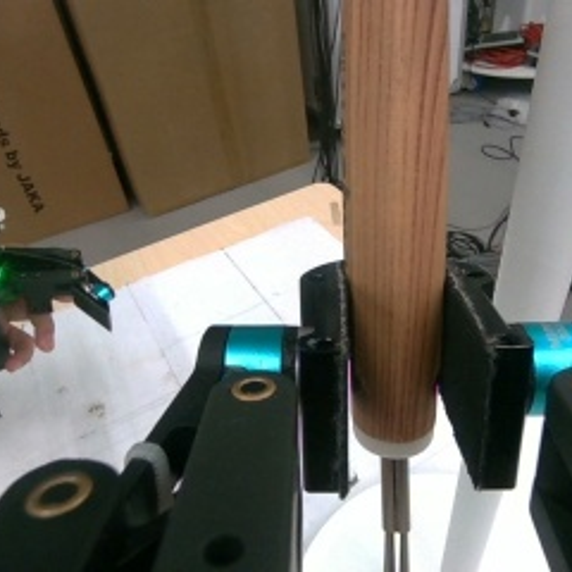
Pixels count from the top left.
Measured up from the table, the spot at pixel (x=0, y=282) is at 0.173 m.
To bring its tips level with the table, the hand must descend 0.303 m.
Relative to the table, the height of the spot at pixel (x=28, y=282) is 0.164 m.
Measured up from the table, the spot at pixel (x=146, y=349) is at 0.000 m.
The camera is 0.377 m above the table.
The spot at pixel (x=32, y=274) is 0.167 m above the table.
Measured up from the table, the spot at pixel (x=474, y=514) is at 0.153 m.
